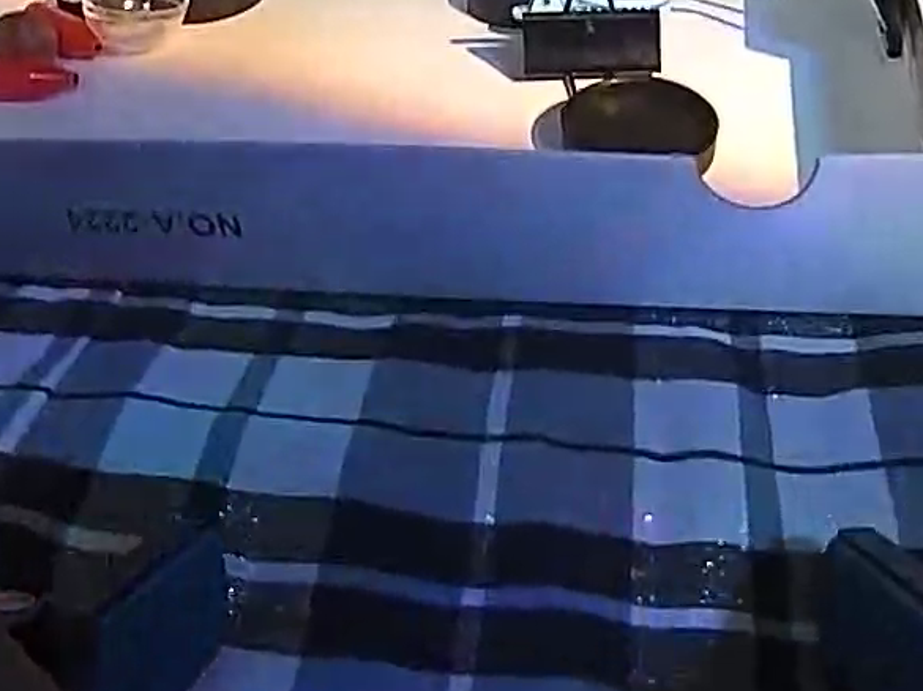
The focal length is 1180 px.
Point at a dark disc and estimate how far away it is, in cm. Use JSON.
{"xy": [636, 119], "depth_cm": 25.8}
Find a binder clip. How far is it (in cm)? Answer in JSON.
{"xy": [594, 41], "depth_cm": 27.8}
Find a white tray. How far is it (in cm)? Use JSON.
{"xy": [295, 216], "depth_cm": 21.1}
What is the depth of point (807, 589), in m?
0.164
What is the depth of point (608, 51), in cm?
27.8
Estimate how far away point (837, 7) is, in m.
0.298
